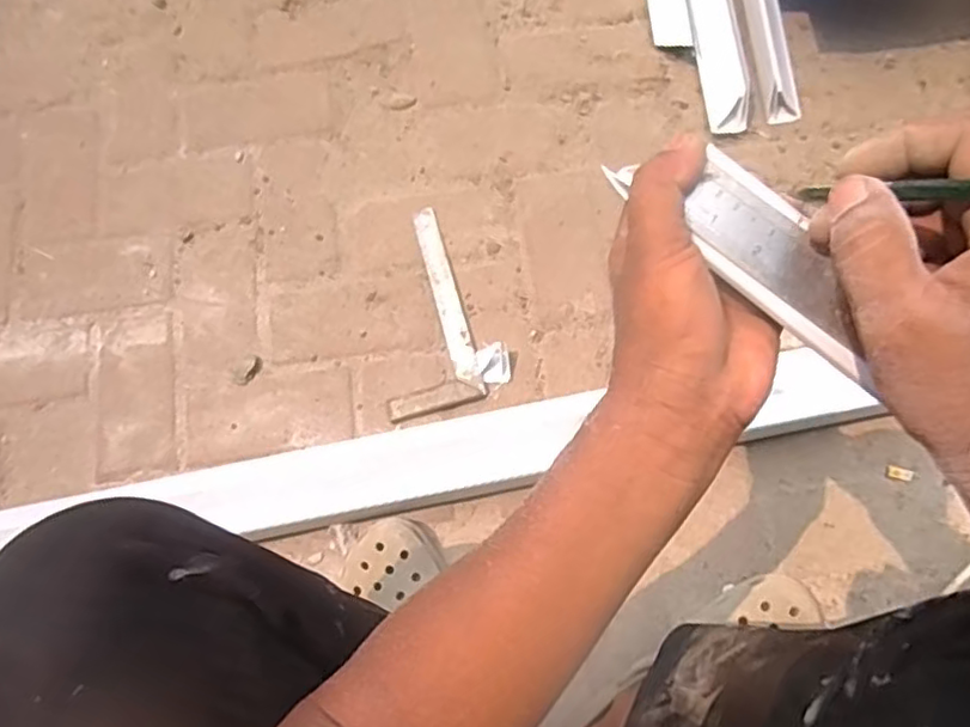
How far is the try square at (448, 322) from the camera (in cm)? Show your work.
Endpoints: (415, 213), (449, 407)
Real size ≈ 23.2 cm
Size in the image = √((449 - 415)² + (407 - 213)²) = 197 px
Focal length ≈ 730 px
Depth = focal length × real size / size in the image = 730 × 23.2 / 197 = 86.0 cm
